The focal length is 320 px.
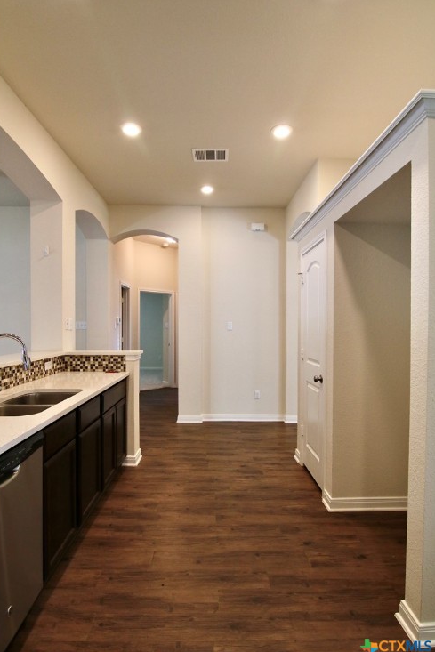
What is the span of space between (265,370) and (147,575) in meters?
3.26

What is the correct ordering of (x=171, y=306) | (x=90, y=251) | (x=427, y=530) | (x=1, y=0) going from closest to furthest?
(x=427, y=530), (x=1, y=0), (x=90, y=251), (x=171, y=306)

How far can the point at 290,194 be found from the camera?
166 inches

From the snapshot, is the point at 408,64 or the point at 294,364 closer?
the point at 408,64

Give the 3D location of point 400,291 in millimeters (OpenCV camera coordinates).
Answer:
(1331, -252, 2348)

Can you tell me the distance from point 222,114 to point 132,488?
3.14 m

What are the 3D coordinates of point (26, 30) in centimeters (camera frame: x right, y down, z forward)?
(-111, -172, 188)

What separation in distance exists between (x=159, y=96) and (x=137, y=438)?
9.70 ft

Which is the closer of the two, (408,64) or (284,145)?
(408,64)

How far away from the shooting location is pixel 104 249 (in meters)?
4.57

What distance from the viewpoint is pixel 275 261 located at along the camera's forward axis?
4752 mm

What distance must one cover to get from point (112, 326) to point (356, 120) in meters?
3.87

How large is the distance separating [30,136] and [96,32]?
106cm

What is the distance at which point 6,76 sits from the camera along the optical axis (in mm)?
2206

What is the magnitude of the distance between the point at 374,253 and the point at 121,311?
449 cm

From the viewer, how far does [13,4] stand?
173cm

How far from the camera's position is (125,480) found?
283 centimetres

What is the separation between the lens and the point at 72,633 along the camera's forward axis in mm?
1415

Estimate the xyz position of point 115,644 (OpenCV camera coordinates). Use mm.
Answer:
(-433, 1347, 1370)

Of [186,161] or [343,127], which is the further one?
[186,161]

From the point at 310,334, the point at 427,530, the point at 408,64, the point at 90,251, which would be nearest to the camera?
the point at 427,530

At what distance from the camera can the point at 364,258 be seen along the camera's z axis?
2.34 m

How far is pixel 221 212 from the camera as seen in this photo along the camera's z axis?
474 centimetres
